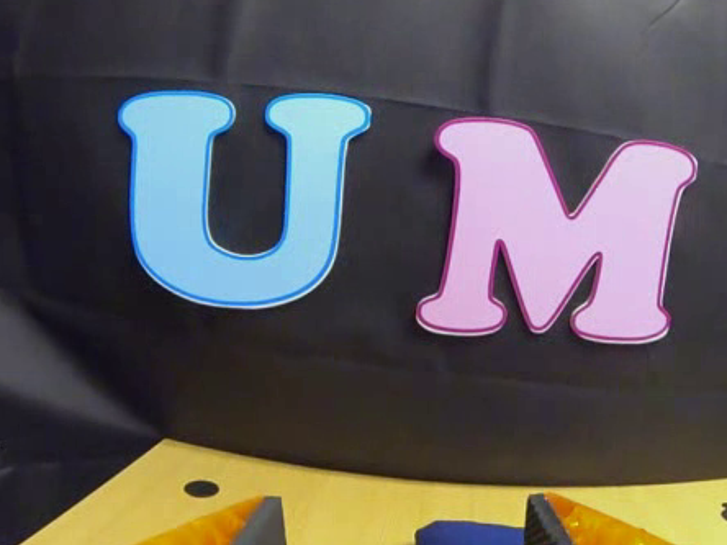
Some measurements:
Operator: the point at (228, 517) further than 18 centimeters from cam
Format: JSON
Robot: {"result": false}
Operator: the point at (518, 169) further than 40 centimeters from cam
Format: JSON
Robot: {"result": true}
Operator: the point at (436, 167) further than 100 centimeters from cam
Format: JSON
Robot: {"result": false}
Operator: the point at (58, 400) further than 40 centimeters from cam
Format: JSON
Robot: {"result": true}
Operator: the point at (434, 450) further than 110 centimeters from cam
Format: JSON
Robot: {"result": false}
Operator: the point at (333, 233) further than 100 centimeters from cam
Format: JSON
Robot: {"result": false}
